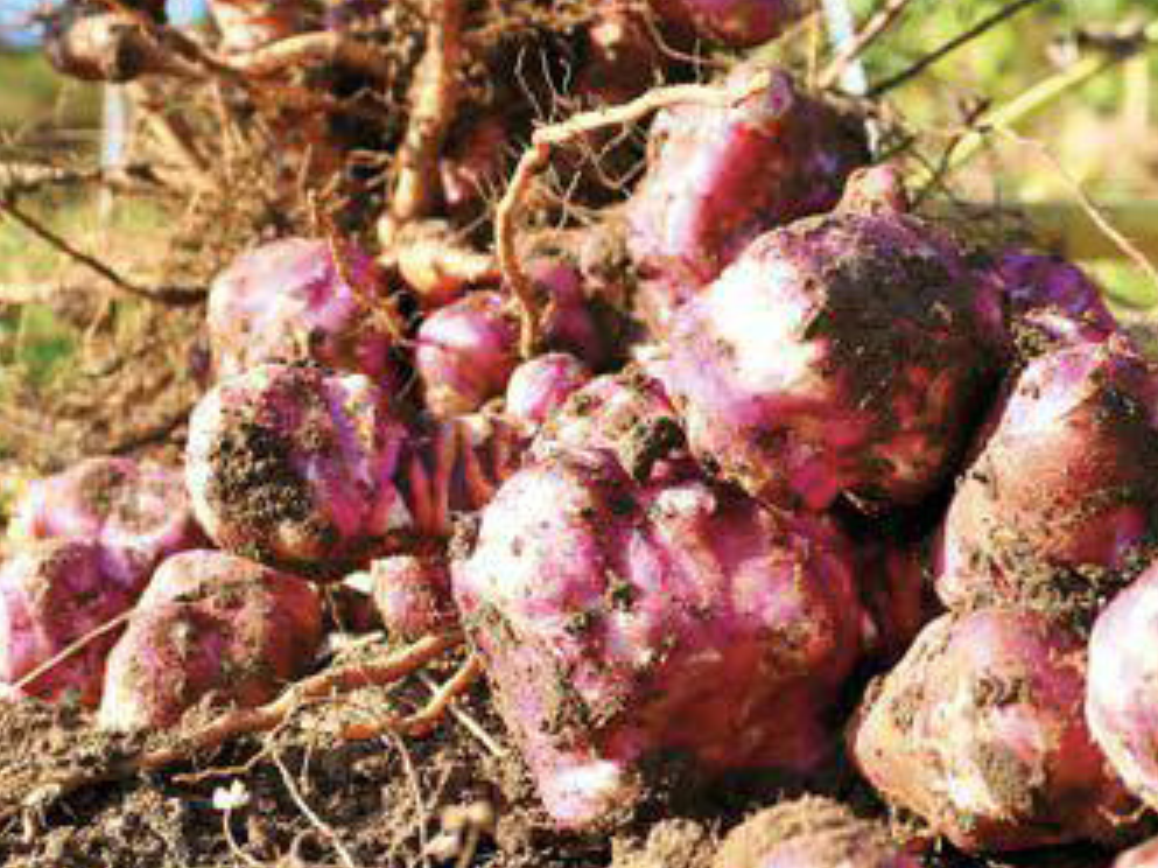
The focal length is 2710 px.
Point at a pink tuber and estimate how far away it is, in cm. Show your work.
Pixel: (652, 628)
Opposite edges: (456, 582), (848, 673)
Size in pixels = sqrt((848 - 456)**2 + (673 - 582)**2) = 402 px
True size ~ 8.3 cm
Distance = focal length * true size / size in pixels = 2710 * 8.3 / 402 = 56.0 cm
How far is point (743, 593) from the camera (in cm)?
55.7
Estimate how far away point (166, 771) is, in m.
0.604
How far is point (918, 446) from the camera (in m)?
0.555
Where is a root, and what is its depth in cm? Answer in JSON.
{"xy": [442, 22], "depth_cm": 70.7}
